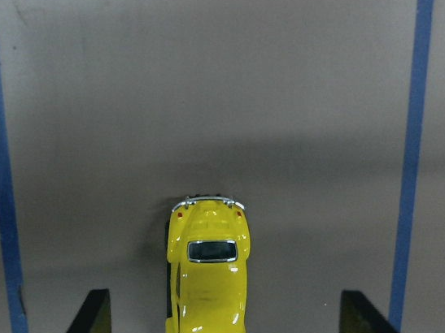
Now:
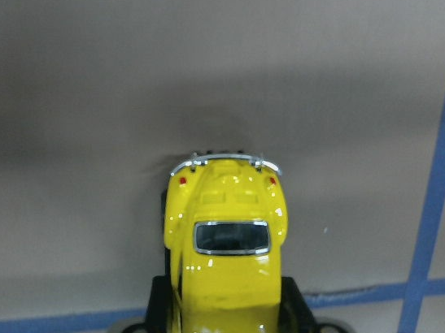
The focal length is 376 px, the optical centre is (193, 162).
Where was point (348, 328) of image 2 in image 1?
moved
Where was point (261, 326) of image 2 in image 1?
moved
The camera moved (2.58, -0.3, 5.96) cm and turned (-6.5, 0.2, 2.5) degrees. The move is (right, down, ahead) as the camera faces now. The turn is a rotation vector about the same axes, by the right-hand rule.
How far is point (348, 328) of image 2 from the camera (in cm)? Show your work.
Match in image 1: it moved, so can't triangulate
Depth ≈ 11.5 cm
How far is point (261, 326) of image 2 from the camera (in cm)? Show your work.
Match in image 1: it moved, so can't triangulate
Depth ≈ 12.6 cm
